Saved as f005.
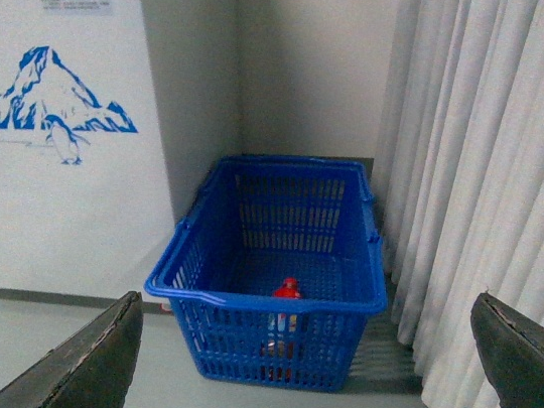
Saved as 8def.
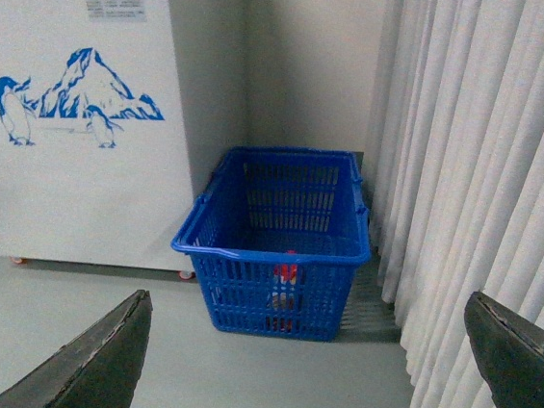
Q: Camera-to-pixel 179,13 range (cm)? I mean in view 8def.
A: 66.3 centimetres
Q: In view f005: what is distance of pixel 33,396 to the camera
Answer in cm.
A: 6.5 centimetres
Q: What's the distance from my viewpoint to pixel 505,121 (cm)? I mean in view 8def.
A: 38.8 centimetres
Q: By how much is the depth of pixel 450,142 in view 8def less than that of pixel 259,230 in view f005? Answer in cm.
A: 46.6 centimetres
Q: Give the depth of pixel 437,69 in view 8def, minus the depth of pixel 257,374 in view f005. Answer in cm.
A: -13.7 centimetres
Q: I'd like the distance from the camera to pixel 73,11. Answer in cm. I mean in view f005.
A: 54.1 centimetres
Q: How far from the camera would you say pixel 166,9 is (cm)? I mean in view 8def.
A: 62.6 centimetres
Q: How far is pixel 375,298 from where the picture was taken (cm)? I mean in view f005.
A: 55.1 centimetres
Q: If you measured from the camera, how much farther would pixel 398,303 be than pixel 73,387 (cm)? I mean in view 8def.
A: 70.6 centimetres
